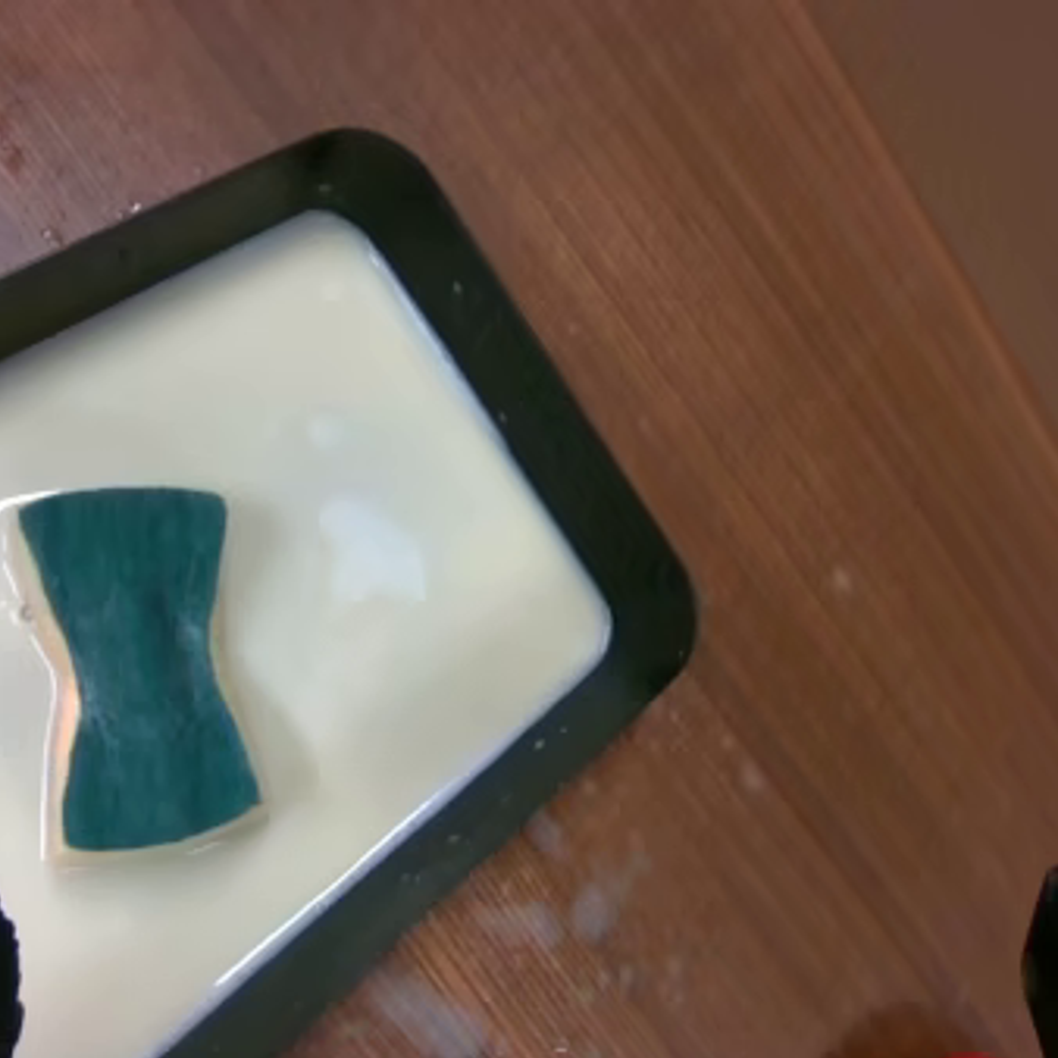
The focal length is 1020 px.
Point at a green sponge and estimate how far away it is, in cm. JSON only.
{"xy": [120, 543], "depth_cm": 24.7}
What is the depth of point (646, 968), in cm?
33.1
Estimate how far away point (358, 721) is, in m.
0.297
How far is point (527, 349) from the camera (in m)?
0.307
